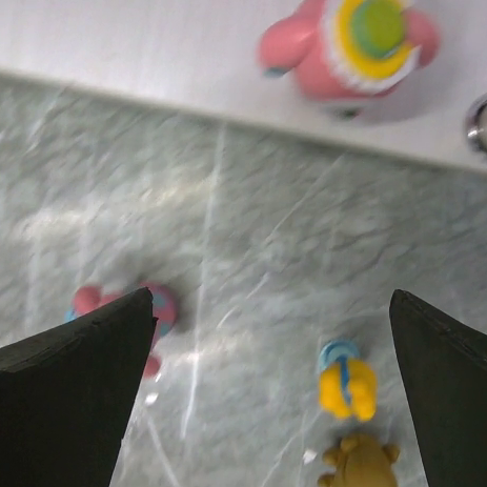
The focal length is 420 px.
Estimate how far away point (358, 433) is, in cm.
26.1
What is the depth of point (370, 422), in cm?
26.0
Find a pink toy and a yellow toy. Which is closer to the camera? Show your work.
Pink toy: pixel (347, 49), depth: about 12.2 cm
Yellow toy: pixel (347, 383), depth: about 20.8 cm
Compare the depths: 12.2 < 20.8
Closer: pink toy
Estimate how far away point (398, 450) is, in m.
0.256
